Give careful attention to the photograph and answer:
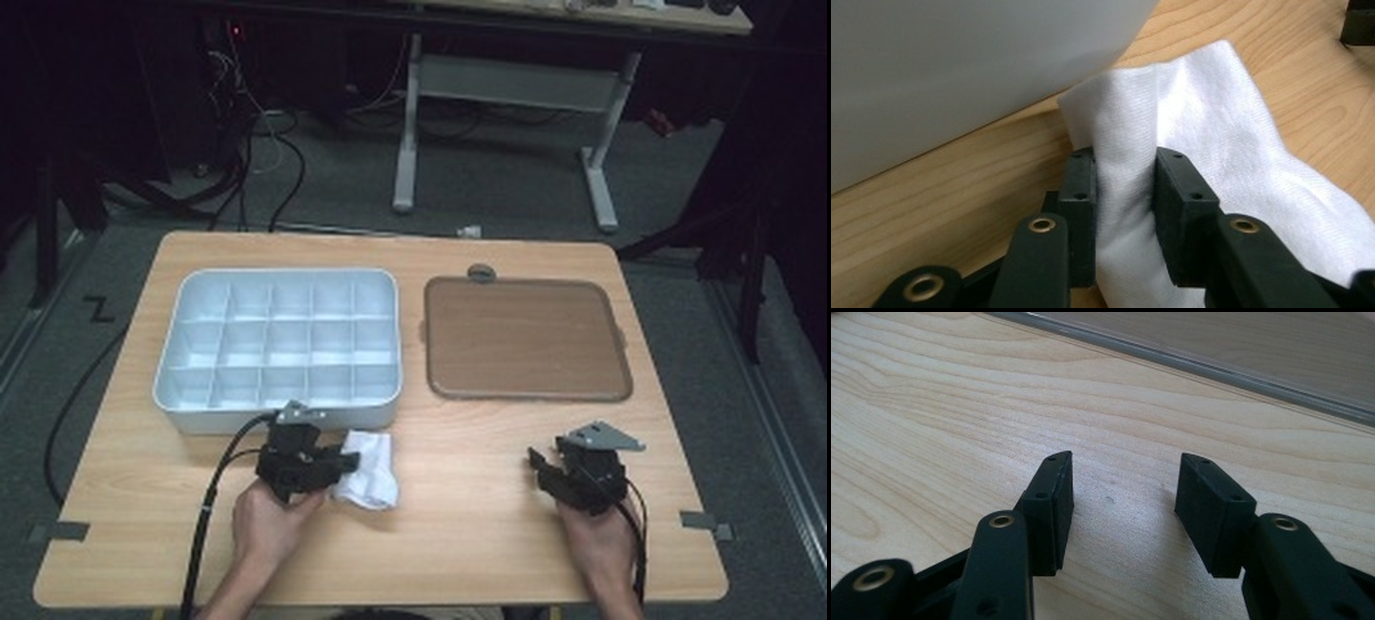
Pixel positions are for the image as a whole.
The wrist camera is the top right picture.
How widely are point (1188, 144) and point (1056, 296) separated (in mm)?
120

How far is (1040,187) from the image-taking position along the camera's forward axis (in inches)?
5.99

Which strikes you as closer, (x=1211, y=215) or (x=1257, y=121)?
(x=1211, y=215)

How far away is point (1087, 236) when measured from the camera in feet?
0.254

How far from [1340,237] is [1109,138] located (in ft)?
0.484

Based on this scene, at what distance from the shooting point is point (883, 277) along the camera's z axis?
0.333ft

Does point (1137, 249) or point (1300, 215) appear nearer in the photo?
point (1137, 249)

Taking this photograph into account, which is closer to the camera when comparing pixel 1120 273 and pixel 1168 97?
pixel 1120 273

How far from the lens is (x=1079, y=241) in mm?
78

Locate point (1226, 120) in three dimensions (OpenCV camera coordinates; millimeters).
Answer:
(67, -18, 176)

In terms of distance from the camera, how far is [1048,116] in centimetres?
16.7

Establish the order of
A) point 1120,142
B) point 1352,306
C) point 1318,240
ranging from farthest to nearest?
point 1318,240 > point 1120,142 > point 1352,306

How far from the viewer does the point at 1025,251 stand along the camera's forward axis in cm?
6.1

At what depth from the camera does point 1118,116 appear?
0.312 feet

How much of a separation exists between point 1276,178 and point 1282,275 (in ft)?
0.427

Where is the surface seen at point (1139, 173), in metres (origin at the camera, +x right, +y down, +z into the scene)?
(0.011, 0.006, 0.100)

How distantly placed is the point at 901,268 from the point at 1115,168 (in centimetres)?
8.0

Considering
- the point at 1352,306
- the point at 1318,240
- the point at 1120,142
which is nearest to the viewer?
the point at 1352,306

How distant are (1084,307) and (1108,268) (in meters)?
0.052

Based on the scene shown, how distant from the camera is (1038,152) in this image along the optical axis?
6.19 inches

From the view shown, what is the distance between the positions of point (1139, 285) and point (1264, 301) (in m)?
0.053

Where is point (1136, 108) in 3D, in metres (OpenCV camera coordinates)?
(0.010, -0.013, 0.096)

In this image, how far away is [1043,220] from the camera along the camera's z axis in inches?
2.82
